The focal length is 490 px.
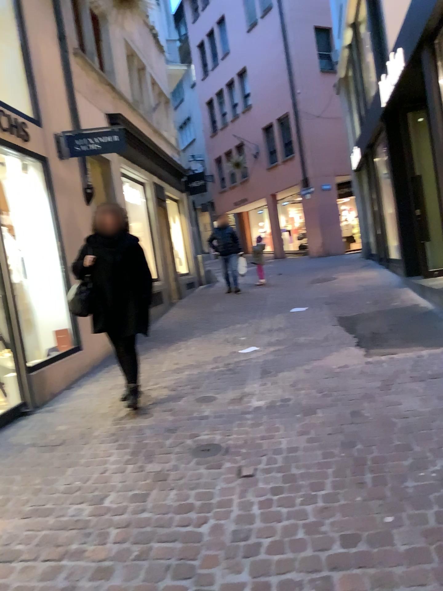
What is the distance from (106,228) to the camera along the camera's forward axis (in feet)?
13.4

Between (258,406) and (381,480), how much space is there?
1.40 meters

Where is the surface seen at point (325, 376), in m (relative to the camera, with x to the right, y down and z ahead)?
(0.87, 0.72, 4.03)

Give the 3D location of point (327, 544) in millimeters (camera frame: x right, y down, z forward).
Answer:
(432, 1030, 1964)

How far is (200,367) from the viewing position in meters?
4.93

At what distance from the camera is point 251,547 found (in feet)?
6.70

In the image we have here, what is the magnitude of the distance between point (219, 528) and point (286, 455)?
722 mm

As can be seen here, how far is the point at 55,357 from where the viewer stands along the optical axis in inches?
191

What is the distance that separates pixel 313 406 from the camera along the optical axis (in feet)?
11.3

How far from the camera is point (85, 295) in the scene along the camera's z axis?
4094 millimetres

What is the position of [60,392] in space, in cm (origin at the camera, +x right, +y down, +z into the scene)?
(-156, 101, 475)

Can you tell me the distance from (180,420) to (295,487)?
52.4 inches

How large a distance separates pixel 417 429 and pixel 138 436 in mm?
1797

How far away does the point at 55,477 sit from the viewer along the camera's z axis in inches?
113

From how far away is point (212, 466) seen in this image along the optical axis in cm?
280

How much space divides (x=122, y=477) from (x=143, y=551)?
0.70 m

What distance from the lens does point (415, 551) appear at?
6.03 feet
